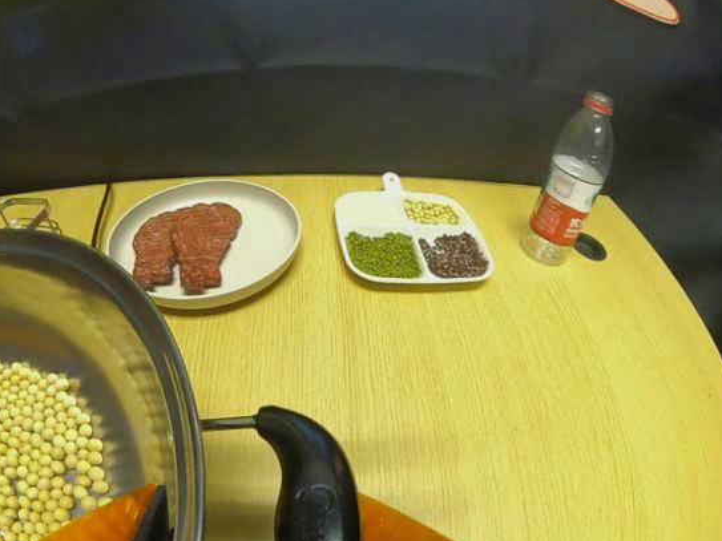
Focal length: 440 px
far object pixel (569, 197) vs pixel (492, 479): Pixel (569, 197)
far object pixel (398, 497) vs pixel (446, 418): Pixel (446, 418)
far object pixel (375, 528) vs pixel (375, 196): Pixel (375, 196)
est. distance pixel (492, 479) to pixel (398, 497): 75 millimeters
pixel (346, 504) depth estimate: 98 millimeters
